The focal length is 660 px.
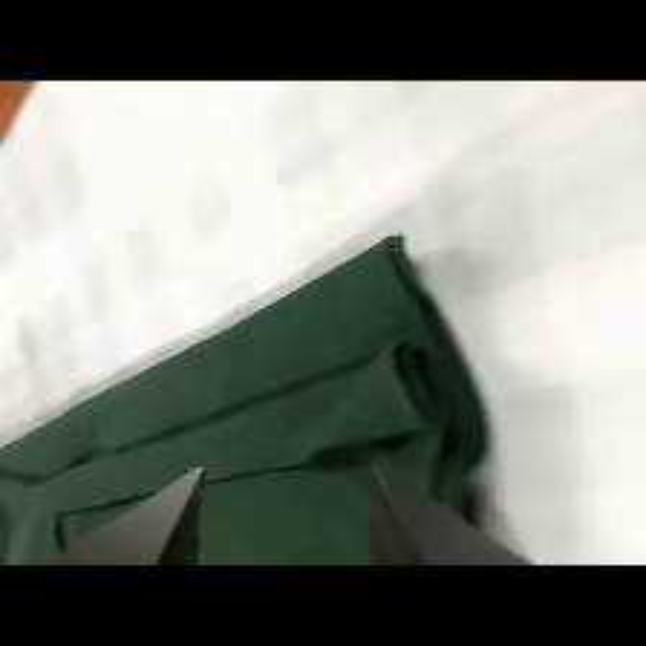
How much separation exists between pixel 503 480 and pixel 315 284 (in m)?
0.114

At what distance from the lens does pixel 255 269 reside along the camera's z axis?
1.142ft

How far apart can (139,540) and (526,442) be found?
0.561ft

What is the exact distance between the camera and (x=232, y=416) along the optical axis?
0.350 meters

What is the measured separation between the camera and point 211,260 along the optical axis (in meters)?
0.373

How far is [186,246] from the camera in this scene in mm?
388

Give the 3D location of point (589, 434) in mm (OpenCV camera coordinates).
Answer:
(110, 27, 237)

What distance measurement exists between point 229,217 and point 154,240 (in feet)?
0.254

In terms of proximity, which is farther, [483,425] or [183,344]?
[183,344]

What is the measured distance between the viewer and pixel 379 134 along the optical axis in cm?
27.0

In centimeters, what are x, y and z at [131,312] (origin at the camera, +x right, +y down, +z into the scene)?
(-10.2, -3.2, 45.3)

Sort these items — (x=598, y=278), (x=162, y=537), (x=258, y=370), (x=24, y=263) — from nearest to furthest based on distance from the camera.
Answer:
(x=162, y=537), (x=598, y=278), (x=258, y=370), (x=24, y=263)

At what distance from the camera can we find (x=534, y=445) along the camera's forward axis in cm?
25.4

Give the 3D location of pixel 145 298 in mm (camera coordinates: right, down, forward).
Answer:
(-89, -40, 435)

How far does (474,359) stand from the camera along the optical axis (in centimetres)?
26.4

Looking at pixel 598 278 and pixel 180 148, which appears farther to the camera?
pixel 180 148

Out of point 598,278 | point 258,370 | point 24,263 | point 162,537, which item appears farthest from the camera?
point 24,263

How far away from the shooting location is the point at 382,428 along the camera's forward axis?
0.271 metres

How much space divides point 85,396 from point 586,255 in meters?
0.411

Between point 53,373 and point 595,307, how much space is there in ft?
1.521

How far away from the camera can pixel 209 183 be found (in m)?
0.359
